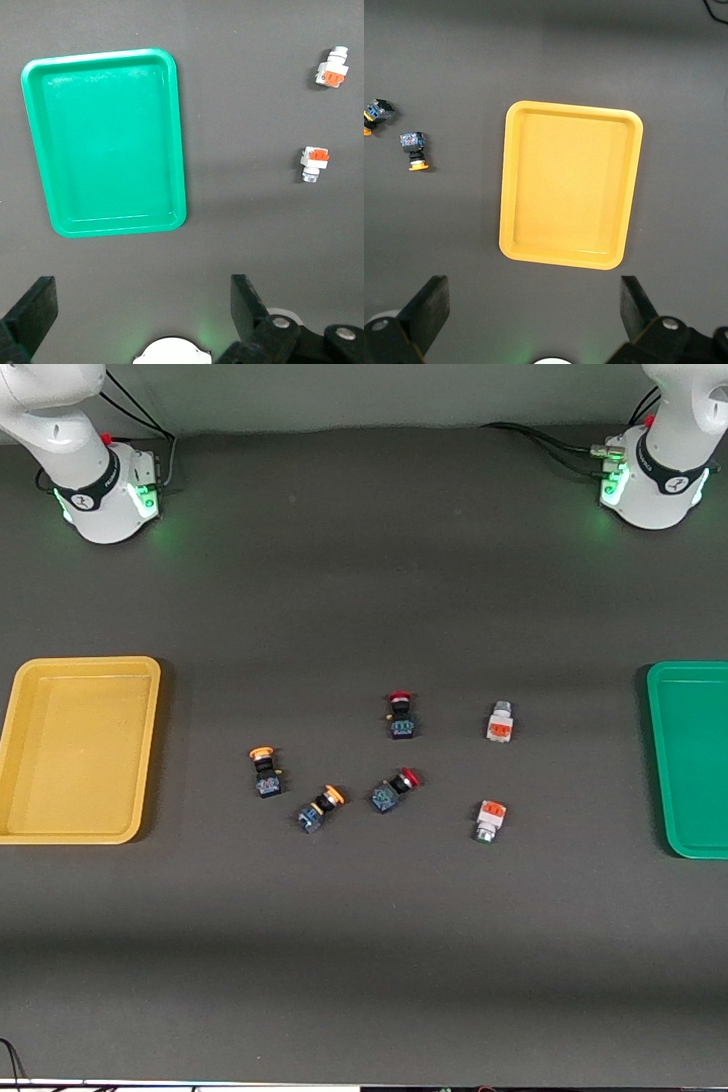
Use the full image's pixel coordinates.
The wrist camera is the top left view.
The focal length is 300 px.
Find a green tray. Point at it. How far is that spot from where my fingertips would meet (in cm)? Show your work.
Where the fingertips would meet: at (144, 295), depth ~ 16.4 cm
Green tray: at (107, 140), depth ~ 56.1 cm
Forward = object depth - fingertip depth = 56.1 - 16.4 = 39.7 cm
Right of the fingertips ~ -9.6 cm
Down from the fingertips ~ -14.1 cm
Total distance = sqrt(forward**2 + right**2 + down**2) = sqrt(39.7**2 + (-9.6)**2 + (-14.1)**2) = 43.2 cm
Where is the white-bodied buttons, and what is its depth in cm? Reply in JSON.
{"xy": [314, 161], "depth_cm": 54.4}
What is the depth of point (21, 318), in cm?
11.5
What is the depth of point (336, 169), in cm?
57.7
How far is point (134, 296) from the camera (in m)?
0.666
